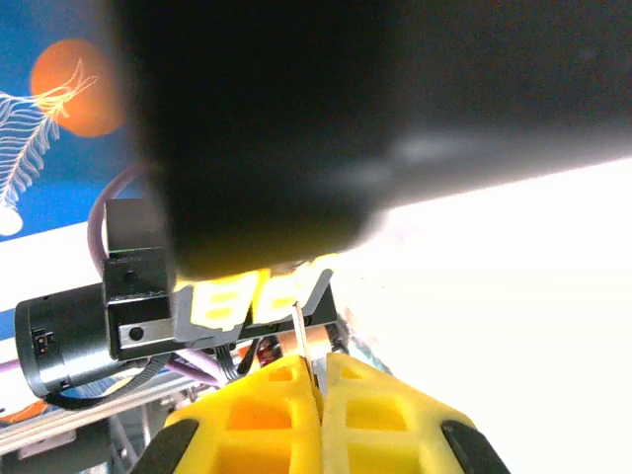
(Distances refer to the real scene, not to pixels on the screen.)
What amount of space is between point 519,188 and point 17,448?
1119 mm

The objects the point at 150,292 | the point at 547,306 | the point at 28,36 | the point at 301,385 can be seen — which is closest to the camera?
the point at 301,385

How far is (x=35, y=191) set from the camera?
692mm

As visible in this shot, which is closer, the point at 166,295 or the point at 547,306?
the point at 547,306

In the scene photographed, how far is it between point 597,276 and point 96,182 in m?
0.79

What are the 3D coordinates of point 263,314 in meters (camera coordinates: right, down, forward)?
(-0.019, 0.029, 0.147)

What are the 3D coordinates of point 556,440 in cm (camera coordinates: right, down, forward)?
(8.4, 7.1, 13.4)

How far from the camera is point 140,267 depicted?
16.6 cm

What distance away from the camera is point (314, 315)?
0.18 meters

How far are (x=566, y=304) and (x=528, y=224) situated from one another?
26mm

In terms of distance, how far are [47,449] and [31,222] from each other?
53.1 cm

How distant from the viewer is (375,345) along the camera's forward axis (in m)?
0.29

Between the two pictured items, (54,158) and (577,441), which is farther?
(54,158)

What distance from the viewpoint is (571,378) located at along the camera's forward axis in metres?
0.12

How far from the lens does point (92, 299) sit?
0.22m

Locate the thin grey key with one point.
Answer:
(300, 328)

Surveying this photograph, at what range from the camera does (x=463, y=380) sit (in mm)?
182

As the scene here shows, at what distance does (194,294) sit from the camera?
11.8 cm
